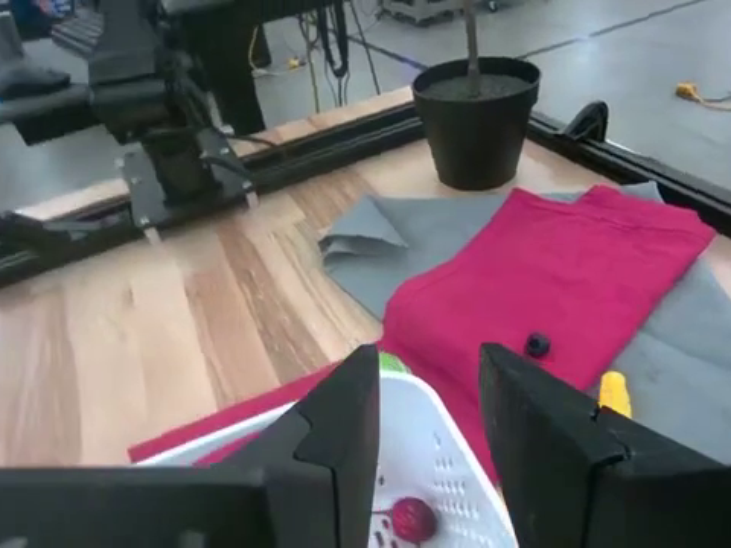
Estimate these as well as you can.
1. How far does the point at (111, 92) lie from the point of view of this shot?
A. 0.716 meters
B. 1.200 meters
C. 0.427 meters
C.
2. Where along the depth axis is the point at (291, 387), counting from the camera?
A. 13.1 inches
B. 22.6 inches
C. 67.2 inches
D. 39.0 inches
A.
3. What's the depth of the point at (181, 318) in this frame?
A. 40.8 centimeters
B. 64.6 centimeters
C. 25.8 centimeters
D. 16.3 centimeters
A.
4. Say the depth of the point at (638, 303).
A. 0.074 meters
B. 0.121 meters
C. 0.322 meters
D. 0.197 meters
C.
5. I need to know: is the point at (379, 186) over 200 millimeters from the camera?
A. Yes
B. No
A.
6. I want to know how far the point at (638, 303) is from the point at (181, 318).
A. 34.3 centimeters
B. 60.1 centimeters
A.
